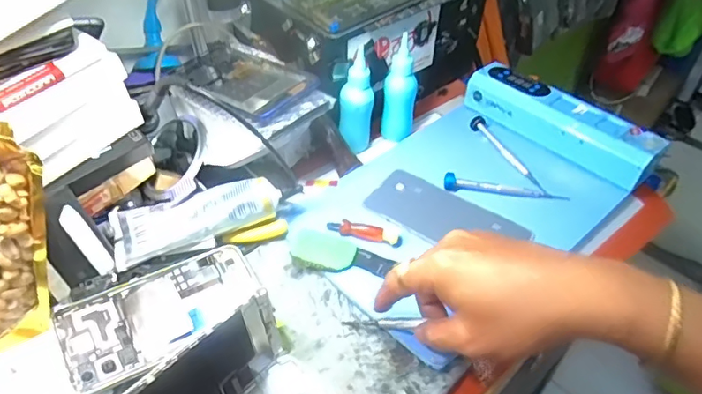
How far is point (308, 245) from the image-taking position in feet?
1.533

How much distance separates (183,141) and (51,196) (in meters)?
0.162

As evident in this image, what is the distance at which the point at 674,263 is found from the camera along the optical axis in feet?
4.996

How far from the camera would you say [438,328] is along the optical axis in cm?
35.3

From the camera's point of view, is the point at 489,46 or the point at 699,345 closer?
the point at 699,345

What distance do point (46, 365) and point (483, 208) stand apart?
0.395 m

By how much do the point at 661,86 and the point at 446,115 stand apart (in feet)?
5.476

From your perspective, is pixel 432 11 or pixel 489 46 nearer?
pixel 432 11

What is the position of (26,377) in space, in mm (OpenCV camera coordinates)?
(-231, 129, 357)

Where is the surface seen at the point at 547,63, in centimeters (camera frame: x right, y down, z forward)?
(61.2, -41.5, 168.6)

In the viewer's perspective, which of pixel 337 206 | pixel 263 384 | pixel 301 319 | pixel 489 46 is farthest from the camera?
pixel 489 46

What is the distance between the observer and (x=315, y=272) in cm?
45.4

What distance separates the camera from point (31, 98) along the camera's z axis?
1.258 feet

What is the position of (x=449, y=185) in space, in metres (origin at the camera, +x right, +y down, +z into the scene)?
(0.098, -0.011, 0.535)

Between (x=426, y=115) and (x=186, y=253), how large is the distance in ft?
1.122

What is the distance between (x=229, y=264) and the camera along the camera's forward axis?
44.3 cm

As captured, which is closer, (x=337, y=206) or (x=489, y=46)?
(x=337, y=206)

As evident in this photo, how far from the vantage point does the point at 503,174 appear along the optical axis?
0.556m

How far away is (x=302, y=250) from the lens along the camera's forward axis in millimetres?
461

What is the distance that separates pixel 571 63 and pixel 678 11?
0.300 metres

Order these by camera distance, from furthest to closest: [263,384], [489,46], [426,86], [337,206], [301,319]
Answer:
[489,46] → [426,86] → [337,206] → [301,319] → [263,384]

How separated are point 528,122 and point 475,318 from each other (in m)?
0.331

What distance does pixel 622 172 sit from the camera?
0.540 m
